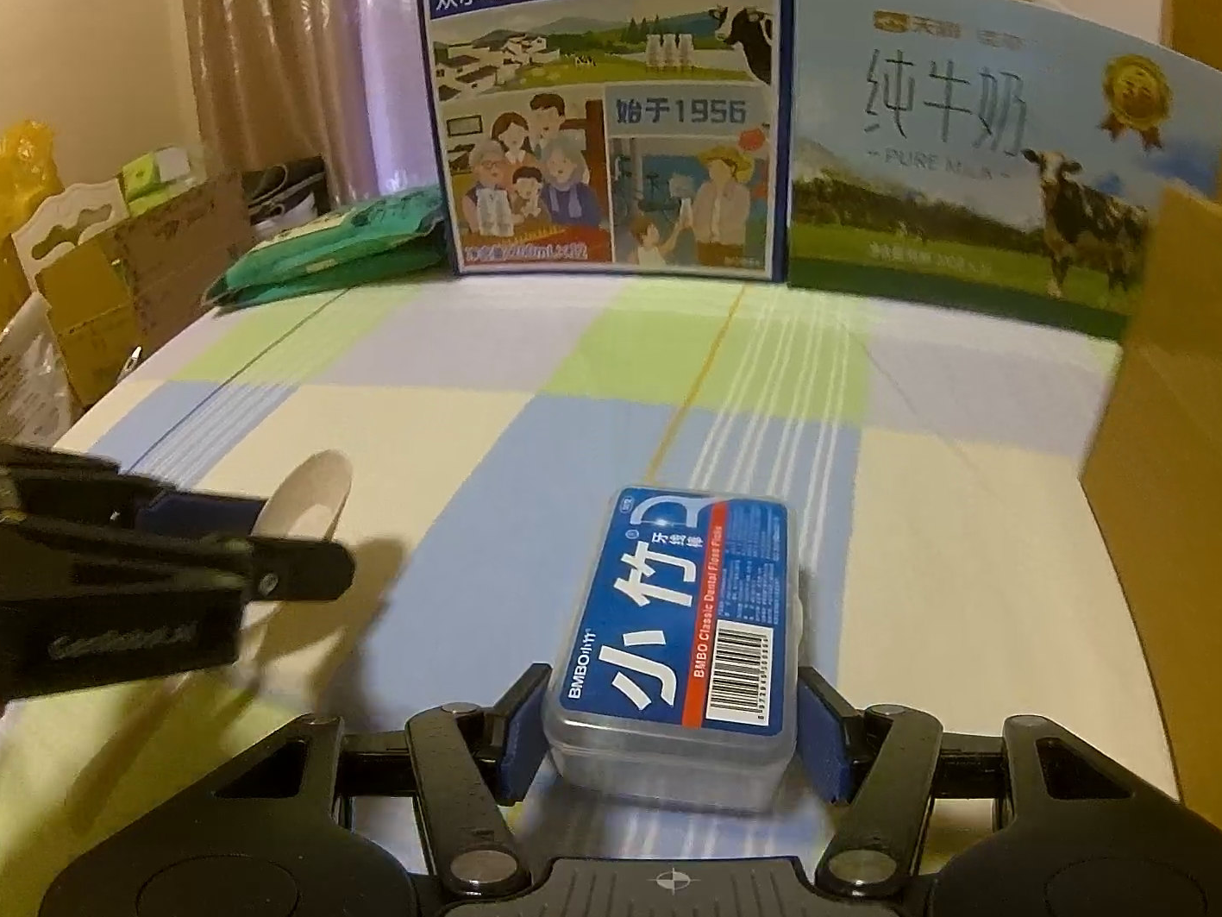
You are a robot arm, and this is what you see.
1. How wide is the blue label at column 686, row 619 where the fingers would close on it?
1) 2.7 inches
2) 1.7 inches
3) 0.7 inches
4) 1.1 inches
2
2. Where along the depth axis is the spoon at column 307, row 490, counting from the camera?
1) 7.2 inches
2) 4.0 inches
1
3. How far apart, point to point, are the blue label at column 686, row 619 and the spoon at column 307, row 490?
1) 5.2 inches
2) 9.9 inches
1
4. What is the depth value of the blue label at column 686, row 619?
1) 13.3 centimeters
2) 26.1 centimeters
1
